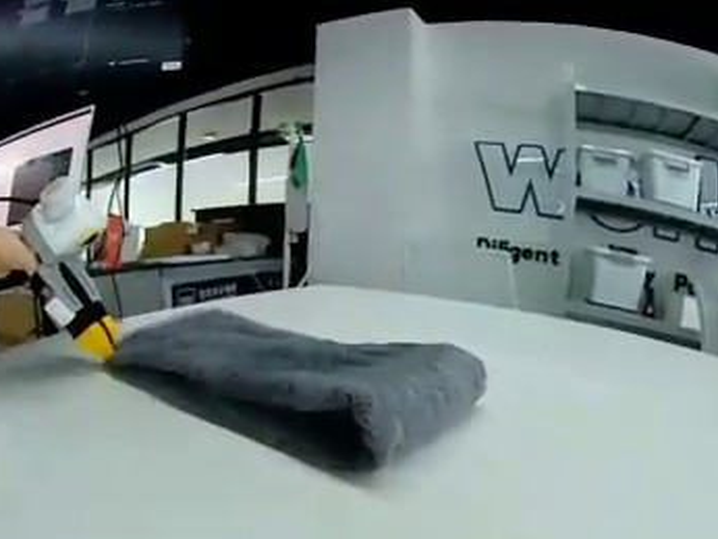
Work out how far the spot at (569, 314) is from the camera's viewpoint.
1.97 meters

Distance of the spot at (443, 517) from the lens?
0.20 meters

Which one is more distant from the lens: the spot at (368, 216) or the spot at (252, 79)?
the spot at (252, 79)

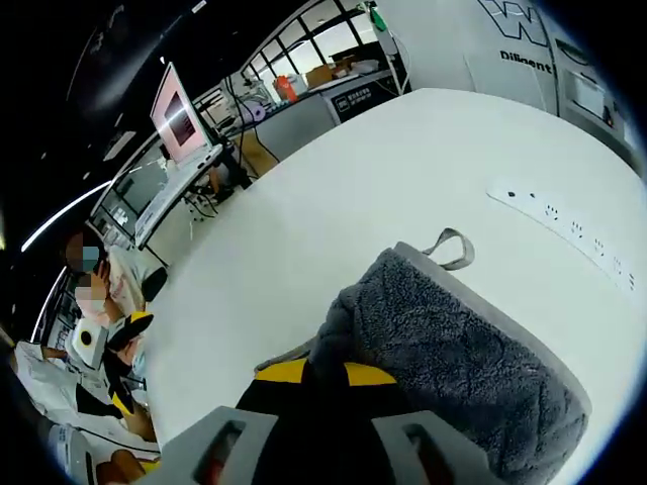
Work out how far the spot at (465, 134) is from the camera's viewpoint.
0.29 meters

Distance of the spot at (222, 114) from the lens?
4.04 meters

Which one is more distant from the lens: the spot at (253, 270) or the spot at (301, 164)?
the spot at (301, 164)

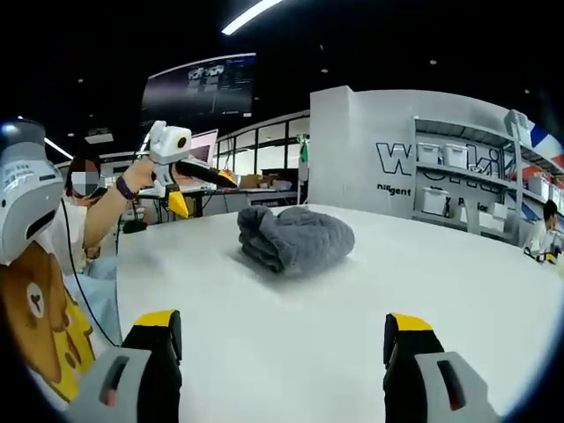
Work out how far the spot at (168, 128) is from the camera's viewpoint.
0.27 meters

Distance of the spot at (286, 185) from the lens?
2.86 meters

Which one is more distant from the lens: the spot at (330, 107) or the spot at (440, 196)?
the spot at (330, 107)

